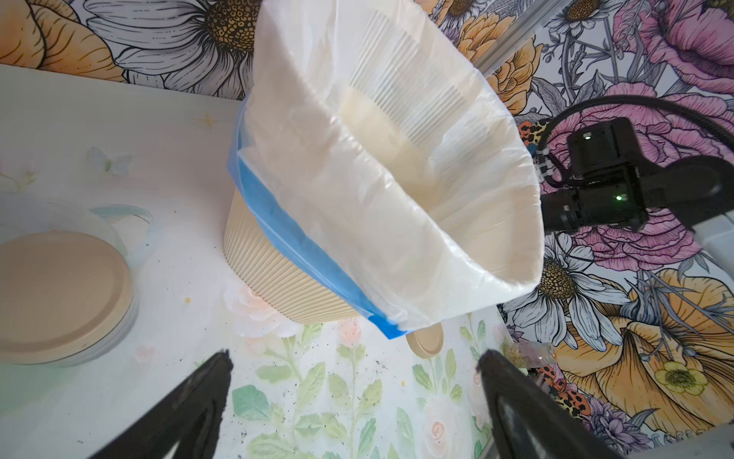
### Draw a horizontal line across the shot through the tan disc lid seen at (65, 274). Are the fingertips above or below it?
Below

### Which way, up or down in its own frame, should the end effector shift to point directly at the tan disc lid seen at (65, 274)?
Down

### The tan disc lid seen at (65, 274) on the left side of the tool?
Yep

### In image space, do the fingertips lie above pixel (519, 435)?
Yep

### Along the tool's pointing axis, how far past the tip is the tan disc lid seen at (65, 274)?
Around 84 mm

